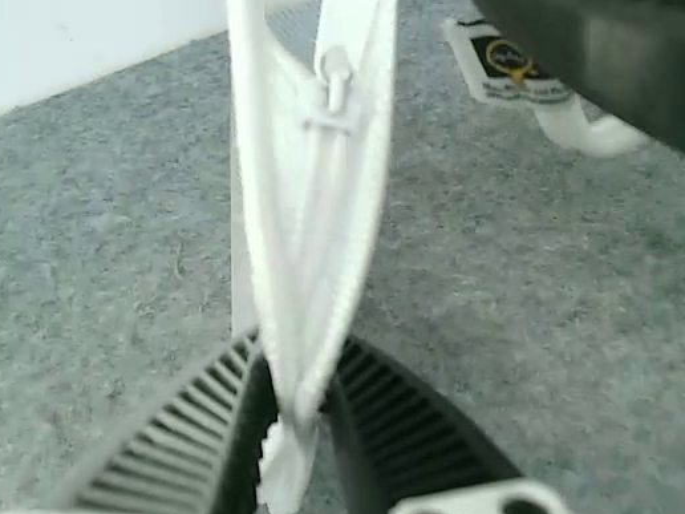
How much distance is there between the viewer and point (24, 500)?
0.780ft

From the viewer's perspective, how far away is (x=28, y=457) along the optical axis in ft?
0.80

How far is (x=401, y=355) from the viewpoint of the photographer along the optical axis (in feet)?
0.81

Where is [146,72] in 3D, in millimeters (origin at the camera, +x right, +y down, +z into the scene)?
(-105, -99, 319)

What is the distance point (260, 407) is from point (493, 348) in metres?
0.16

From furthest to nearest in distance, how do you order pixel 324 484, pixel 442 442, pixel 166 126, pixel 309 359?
1. pixel 166 126
2. pixel 324 484
3. pixel 309 359
4. pixel 442 442

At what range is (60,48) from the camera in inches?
13.08

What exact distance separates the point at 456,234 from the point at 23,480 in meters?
0.20

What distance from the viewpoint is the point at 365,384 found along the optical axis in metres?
0.10

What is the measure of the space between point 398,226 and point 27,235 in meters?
0.18

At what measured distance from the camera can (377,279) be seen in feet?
0.85

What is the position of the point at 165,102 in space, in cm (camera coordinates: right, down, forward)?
(-9.2, -8.0, 30.9)

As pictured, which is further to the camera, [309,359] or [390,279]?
[390,279]

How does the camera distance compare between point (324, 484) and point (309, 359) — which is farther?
point (324, 484)

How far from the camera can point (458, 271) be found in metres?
0.26

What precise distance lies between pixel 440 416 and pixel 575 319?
0.566ft

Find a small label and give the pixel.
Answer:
(507, 61)

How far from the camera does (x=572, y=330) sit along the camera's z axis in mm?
246
